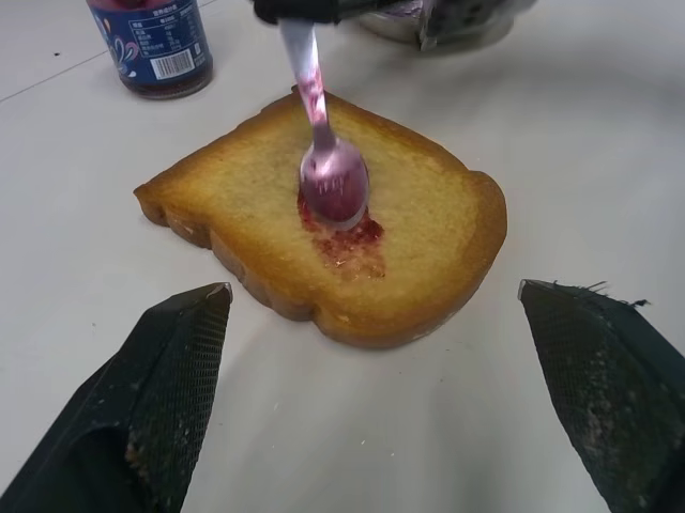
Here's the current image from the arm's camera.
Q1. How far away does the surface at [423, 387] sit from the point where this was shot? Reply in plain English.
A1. The surface at [423, 387] is at a depth of 14.5 centimetres.

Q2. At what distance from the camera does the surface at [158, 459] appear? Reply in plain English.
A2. The photo places the surface at [158, 459] at a depth of 6.4 centimetres.

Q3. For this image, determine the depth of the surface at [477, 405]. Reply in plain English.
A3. The surface at [477, 405] is at a depth of 14.1 centimetres.

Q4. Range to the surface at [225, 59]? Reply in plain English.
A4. The scene depth at the surface at [225, 59] is 28.1 centimetres.

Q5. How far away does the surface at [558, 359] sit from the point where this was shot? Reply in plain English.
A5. The surface at [558, 359] appears at a camera distance of 8.6 centimetres.

